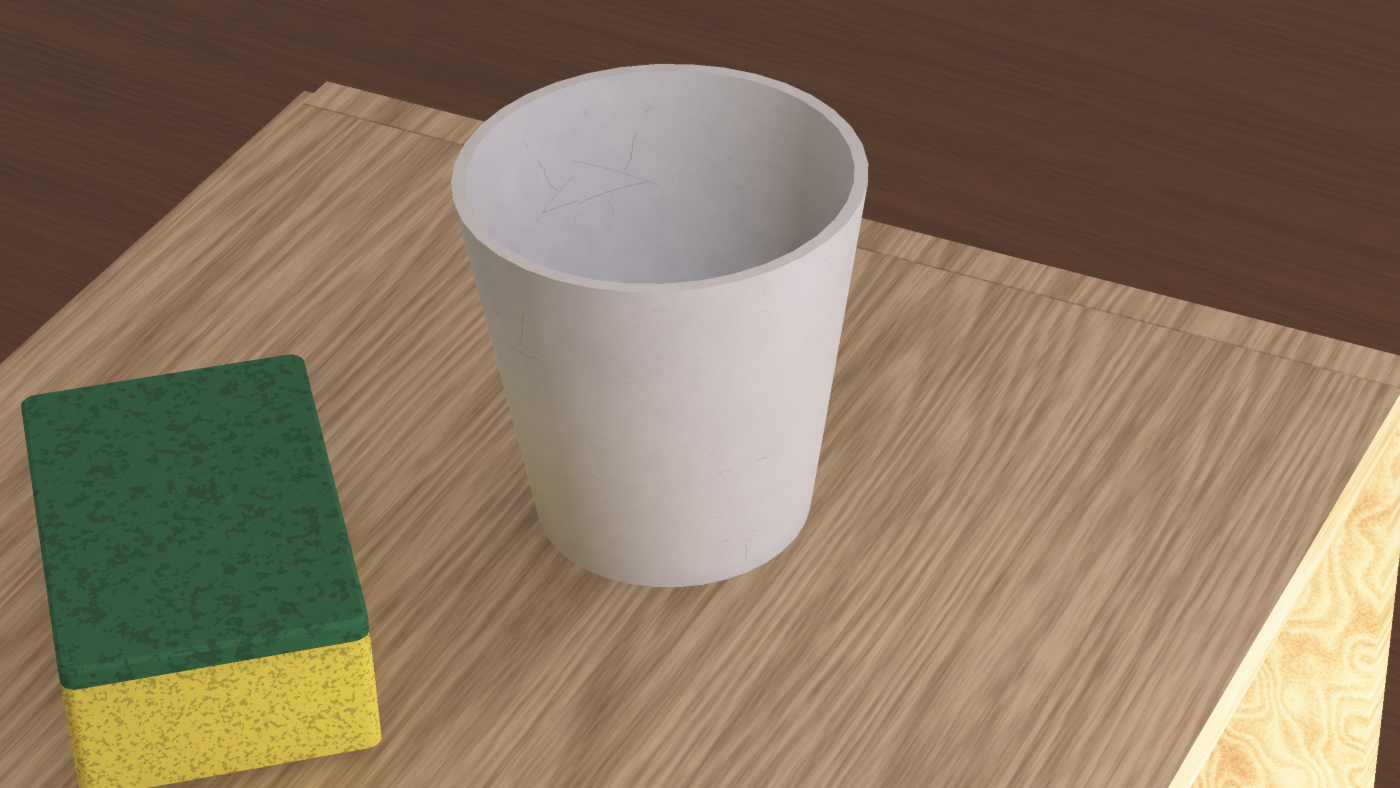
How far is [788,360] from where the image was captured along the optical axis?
76.6 centimetres

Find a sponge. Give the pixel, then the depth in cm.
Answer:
(198,575), 75.2 cm

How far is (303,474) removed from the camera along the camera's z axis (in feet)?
2.556

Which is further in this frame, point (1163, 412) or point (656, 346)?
point (1163, 412)

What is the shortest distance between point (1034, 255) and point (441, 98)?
0.396m

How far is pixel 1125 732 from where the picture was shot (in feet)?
2.490

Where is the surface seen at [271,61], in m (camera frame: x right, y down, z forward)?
(-0.268, -0.208, 2.233)

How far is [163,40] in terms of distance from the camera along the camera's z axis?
225.8 centimetres

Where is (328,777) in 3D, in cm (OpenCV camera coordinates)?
(-7.9, 8.1, 75.5)

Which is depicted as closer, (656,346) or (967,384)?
(656,346)

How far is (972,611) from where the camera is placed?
792 millimetres

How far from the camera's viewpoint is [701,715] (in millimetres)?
767

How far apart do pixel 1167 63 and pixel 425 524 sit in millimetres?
1439

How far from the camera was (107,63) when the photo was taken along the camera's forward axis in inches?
88.08

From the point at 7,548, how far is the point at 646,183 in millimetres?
169

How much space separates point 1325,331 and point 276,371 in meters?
1.239

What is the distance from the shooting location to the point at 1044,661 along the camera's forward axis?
77.8cm

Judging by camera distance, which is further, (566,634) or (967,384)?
(967,384)
